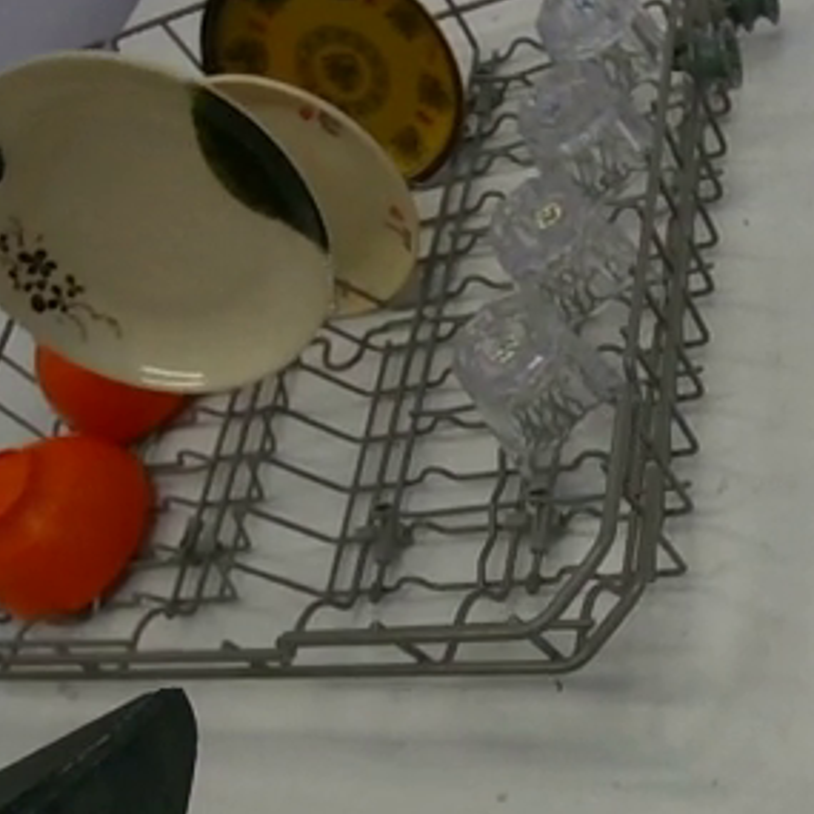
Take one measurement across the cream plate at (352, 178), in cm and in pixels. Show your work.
Physical span ≈ 12.2 cm
Edge pixels: (276, 84), (399, 293)
Span in the image = √((399 - 276)² + (293 - 84)²) = 243 px
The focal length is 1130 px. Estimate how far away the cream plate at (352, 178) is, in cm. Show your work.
Depth = focal length · physical span / span in the image = 1130 · 12.2 / 243 = 56.7 cm
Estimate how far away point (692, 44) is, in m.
0.477
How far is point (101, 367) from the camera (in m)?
0.481
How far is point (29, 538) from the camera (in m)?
0.579
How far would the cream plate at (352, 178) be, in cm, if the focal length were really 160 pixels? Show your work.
Depth = focal length · physical span / span in the image = 160 · 12.2 / 243 = 8.0 cm
